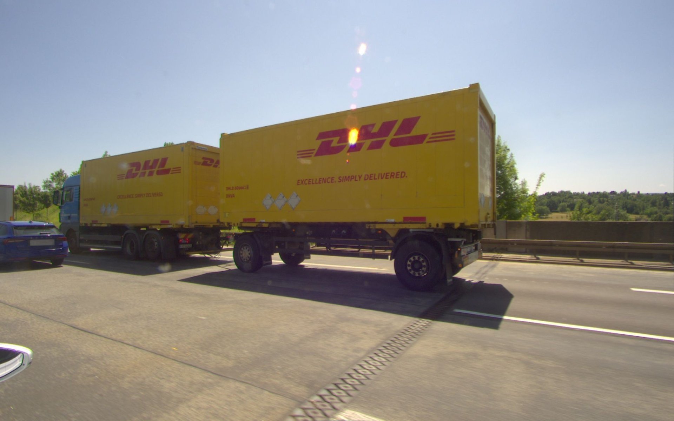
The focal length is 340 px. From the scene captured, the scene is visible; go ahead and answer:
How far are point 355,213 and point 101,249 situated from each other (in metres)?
14.8

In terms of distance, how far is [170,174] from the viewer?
11793mm

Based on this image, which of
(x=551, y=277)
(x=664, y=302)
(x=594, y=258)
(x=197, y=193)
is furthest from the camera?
(x=594, y=258)

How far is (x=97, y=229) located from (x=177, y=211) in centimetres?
711

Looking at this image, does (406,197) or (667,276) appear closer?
(406,197)

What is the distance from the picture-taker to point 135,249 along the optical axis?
13267mm

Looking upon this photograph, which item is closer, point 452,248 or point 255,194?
point 452,248

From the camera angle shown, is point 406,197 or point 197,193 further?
point 197,193

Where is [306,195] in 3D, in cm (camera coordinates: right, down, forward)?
(-78, -53, 877)

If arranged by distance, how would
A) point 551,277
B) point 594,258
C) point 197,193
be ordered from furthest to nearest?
point 594,258 → point 197,193 → point 551,277

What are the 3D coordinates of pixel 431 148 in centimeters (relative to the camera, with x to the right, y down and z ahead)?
(193, -136, 710)

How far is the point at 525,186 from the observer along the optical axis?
17.9m

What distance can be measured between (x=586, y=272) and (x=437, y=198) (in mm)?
6343

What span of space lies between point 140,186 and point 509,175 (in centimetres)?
1680

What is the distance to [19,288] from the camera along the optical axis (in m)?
7.44

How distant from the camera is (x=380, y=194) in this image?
7.70m

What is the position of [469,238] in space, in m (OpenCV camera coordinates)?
(2.78, 0.44, 7.26)

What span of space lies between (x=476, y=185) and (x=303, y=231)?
15.7 ft

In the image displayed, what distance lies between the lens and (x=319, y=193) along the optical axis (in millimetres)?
8593

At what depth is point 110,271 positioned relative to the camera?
395 inches

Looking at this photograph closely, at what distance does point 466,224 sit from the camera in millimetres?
6798

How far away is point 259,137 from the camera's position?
967 cm

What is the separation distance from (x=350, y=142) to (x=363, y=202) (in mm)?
1420
